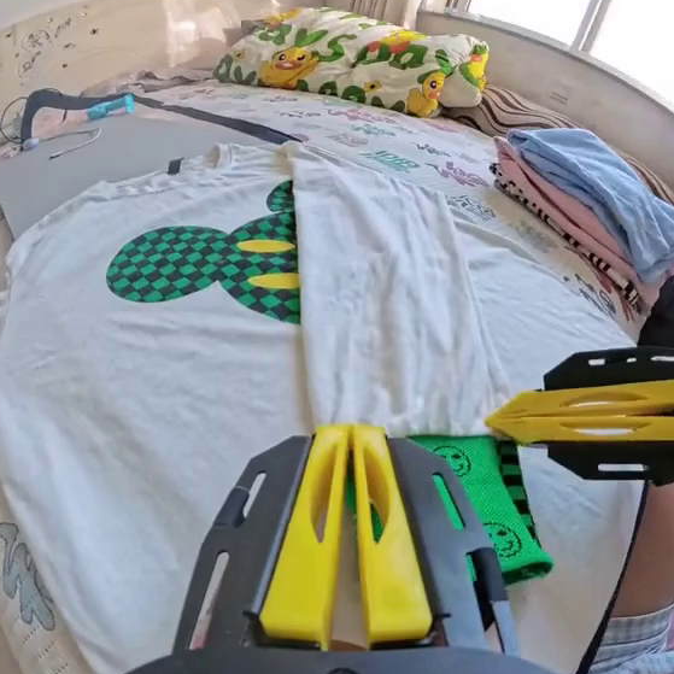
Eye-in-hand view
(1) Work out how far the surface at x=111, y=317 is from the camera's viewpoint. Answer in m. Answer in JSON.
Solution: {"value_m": 0.290}
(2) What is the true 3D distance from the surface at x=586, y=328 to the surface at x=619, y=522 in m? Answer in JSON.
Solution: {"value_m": 0.281}
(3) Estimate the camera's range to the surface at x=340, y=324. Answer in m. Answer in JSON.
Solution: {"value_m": 0.311}
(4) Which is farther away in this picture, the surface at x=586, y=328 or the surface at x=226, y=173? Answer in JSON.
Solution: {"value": "surface at x=226, y=173"}
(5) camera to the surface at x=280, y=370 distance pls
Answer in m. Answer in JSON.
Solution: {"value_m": 0.268}
